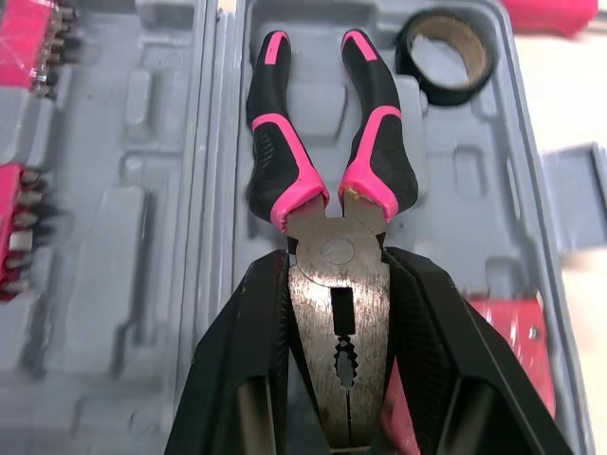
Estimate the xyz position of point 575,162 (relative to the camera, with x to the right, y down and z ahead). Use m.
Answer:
(0.114, -0.028, 0.154)

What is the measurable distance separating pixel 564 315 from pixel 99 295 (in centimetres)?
16.1

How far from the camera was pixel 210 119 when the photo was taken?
0.478 ft

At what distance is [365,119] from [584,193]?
10.0 cm

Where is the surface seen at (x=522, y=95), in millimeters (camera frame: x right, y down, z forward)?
(93, -57, 156)

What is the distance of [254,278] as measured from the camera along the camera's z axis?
0.246 feet

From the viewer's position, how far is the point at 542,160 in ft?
0.51

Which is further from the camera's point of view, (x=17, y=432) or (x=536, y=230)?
(x=536, y=230)

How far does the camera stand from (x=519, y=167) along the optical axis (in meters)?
0.15

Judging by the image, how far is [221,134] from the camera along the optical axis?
0.14 meters

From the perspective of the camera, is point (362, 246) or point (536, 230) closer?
point (362, 246)

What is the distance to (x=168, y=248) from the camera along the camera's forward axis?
132 mm

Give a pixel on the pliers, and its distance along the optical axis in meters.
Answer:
(339,270), 0.084 meters

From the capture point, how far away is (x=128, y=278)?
0.420 ft

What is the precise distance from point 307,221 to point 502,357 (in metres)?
0.05

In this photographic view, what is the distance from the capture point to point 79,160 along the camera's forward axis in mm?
141

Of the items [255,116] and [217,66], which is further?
[217,66]

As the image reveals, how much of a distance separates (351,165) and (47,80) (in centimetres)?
12.7
